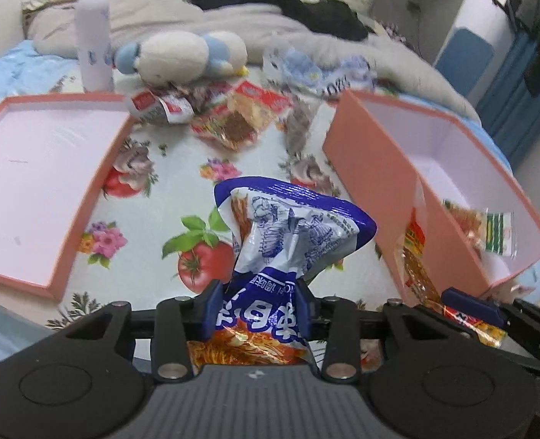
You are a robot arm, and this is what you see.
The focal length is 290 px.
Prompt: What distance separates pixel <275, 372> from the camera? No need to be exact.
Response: 6 cm

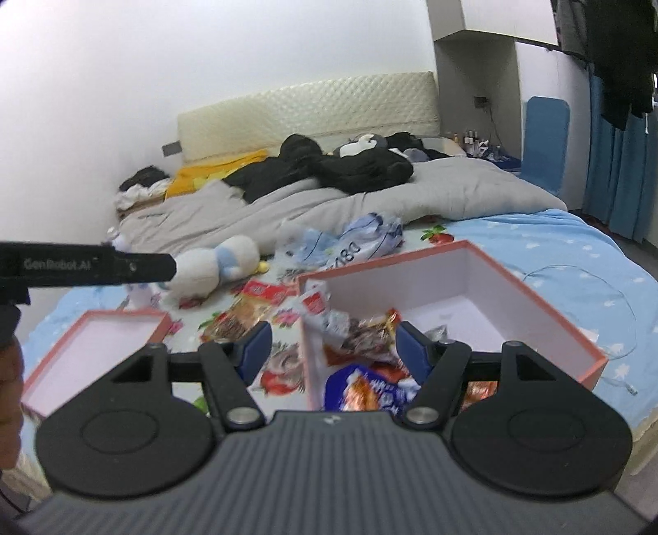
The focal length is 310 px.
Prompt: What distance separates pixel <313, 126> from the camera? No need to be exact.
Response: 193 cm

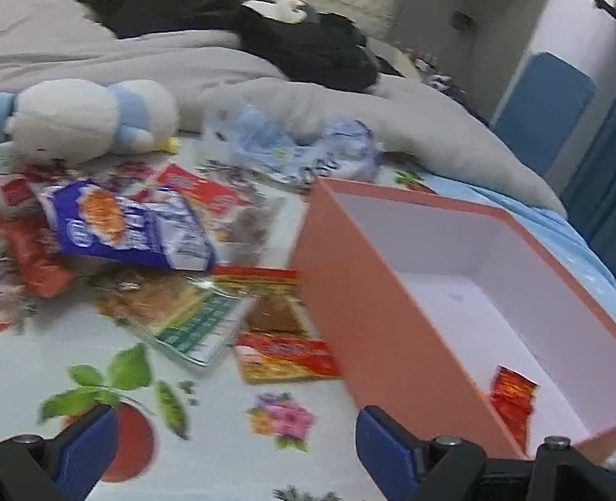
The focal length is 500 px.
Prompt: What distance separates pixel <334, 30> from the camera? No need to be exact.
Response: 120 cm

